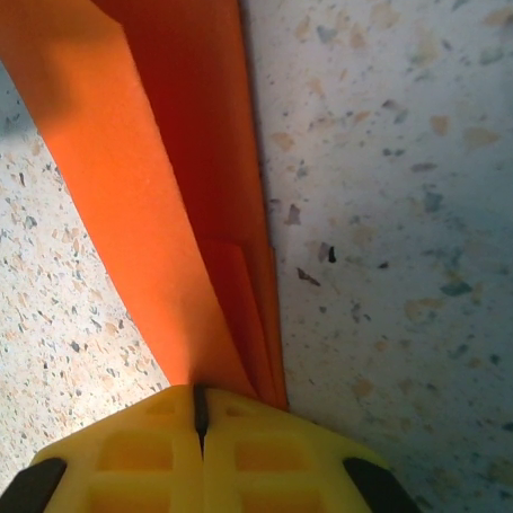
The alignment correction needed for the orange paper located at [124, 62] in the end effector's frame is 14 mm to the left and 67 mm up.
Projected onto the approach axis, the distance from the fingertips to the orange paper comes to 15 mm.
